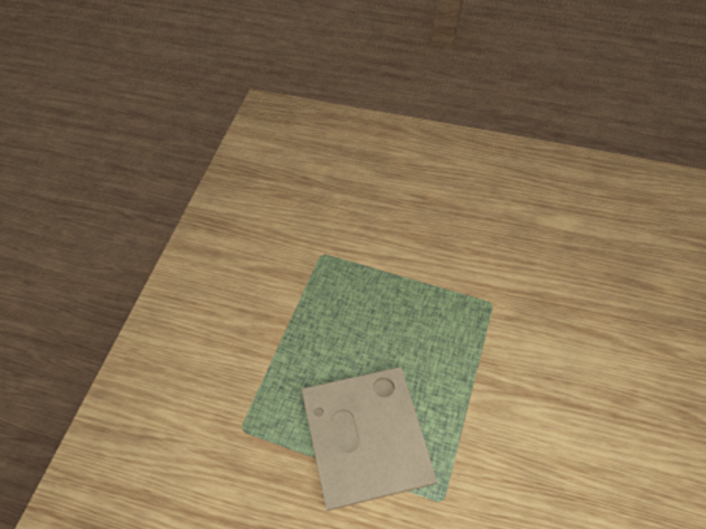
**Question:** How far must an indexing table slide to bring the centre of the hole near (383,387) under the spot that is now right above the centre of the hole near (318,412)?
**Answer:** 9.9 cm

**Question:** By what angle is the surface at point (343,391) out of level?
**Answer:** 0 degrees

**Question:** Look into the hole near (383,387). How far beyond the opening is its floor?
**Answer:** 1.0 cm

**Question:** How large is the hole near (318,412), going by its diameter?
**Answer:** 1.3 cm

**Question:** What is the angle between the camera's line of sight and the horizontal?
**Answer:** 55 degrees

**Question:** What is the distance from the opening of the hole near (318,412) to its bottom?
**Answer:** 0.7 cm

